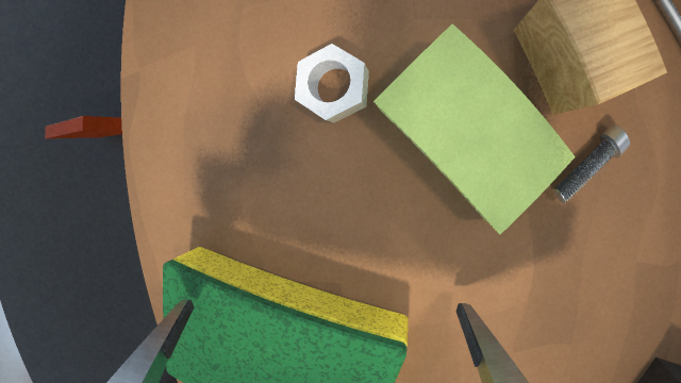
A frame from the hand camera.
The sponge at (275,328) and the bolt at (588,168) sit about 13.9 cm from each other.
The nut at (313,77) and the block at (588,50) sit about 10.0 cm from each other.
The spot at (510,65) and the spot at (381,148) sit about 6.4 cm from each other.
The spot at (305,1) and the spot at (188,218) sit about 11.9 cm from each other.
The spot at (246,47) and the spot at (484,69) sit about 10.3 cm from each other.
